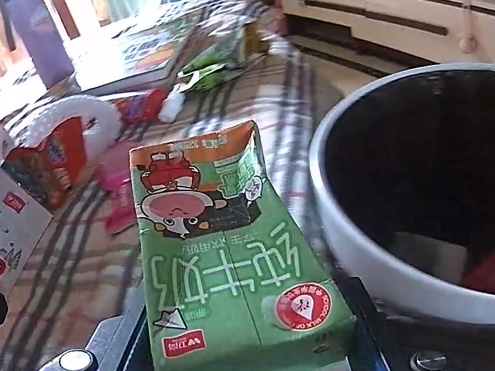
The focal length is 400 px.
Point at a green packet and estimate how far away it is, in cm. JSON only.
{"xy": [246, 310], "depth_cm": 9.3}
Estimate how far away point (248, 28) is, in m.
0.394
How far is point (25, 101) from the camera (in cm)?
55.4
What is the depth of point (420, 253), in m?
0.259
